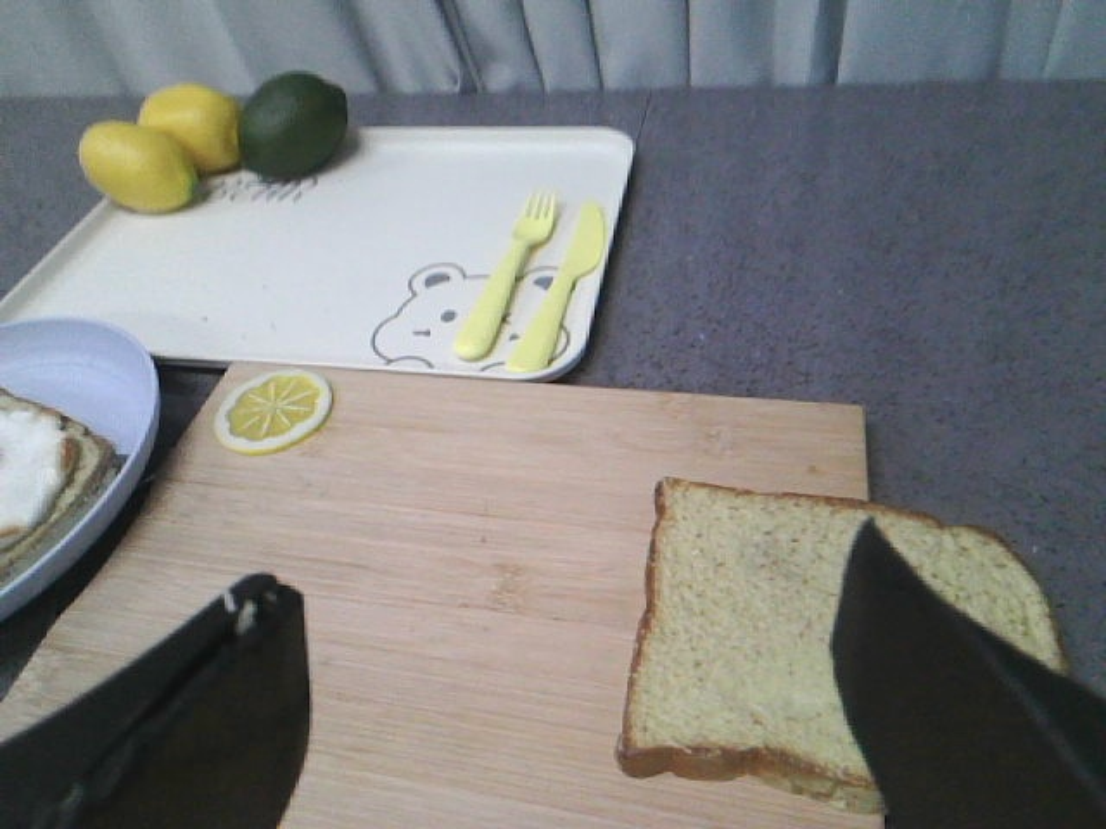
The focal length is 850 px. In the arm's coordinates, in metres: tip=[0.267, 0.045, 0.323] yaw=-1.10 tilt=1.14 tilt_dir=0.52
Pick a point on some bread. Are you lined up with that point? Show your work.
Bread: pixel (731, 691)
Going straight down, the gripper lands: below the picture
Error right in the picture ~ 0.037 m
Error up in the picture ~ 0.075 m
Picture right, in the arm's axes = (cos(yaw), sin(yaw)) = (cos(-1.10), sin(-1.10)) = (0.454, -0.891)
Picture up, in the arm's axes = (-sin(yaw), cos(yaw)) = (0.891, 0.454)
Move = error right * picture right + error up * picture up = 0.037 * (0.454, -0.891) + 0.075 * (0.891, 0.454) = (0.084, 0.001) m
New position = tip + move = (0.267, 0.045) + (0.084, 0.001) = (0.351, 0.046) m
Length of the move = sqrt(0.084**2 + 0.001**2) = 0.084 m
Lined up (within 0.02 m)? 0.084 >= 0.02, so no
